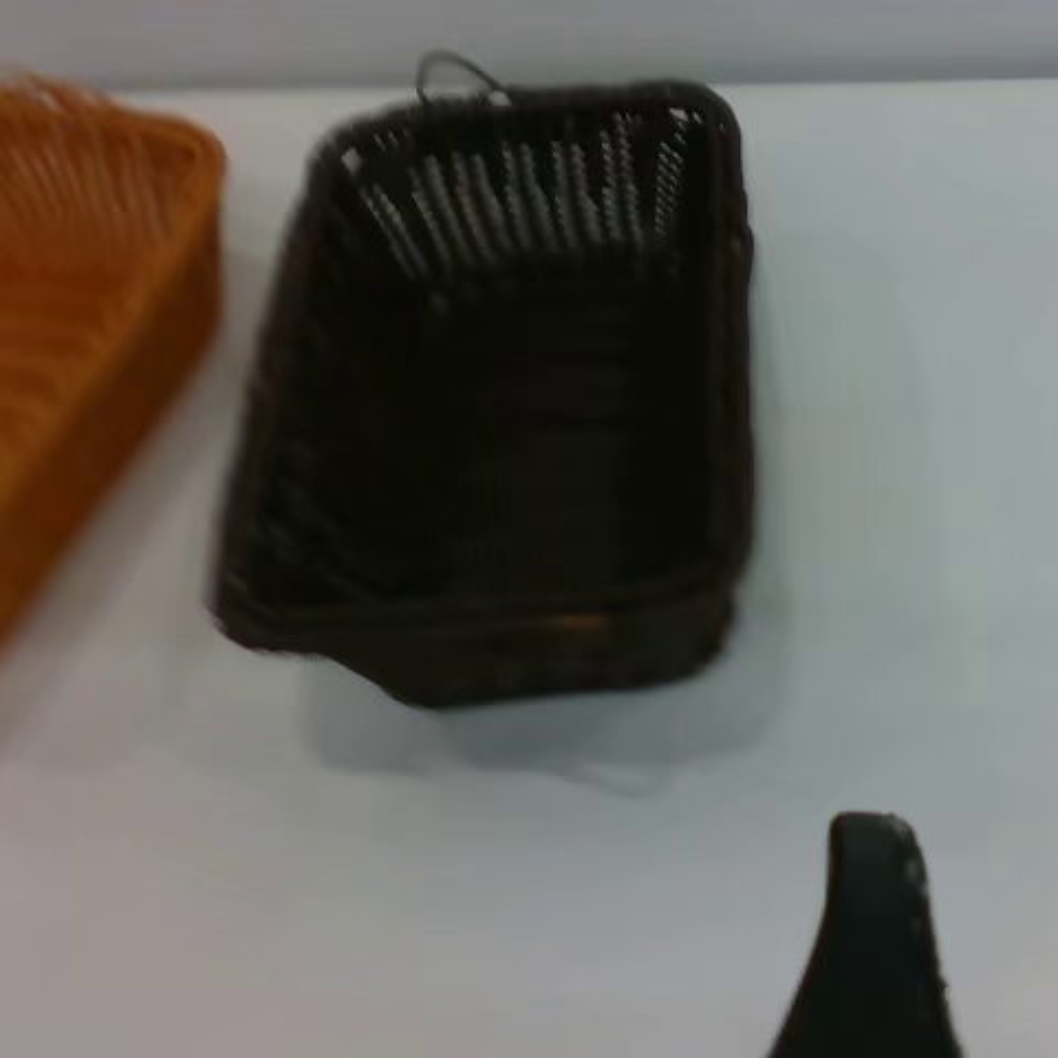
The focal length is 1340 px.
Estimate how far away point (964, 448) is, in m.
0.594
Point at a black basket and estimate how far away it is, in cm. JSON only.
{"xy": [492, 490], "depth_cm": 59.4}
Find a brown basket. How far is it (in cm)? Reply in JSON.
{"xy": [111, 188], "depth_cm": 66.5}
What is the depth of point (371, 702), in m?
0.548
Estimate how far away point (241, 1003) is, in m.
0.486
